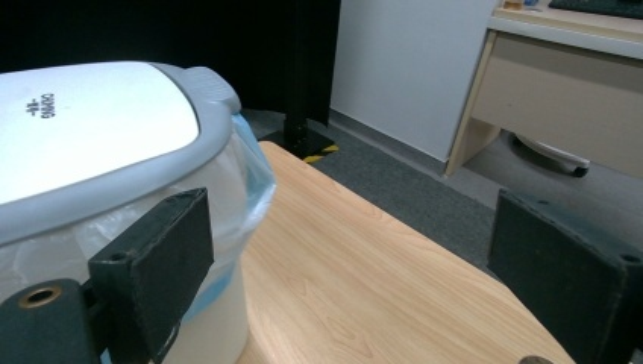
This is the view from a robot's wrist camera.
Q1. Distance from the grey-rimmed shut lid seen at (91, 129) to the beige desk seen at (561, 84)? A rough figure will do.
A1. 1418 mm

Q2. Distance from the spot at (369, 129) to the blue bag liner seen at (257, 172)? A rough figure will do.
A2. 1663 mm

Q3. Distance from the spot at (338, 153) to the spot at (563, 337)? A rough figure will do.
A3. 1686 mm

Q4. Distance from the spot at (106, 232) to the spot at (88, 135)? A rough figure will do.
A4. 59 mm

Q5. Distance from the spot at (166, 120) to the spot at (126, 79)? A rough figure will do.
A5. 71 mm

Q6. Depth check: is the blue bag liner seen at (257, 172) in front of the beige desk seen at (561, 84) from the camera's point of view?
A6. yes

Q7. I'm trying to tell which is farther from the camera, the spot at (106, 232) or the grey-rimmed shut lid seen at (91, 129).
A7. the grey-rimmed shut lid seen at (91, 129)

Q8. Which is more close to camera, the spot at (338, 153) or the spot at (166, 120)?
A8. the spot at (166, 120)

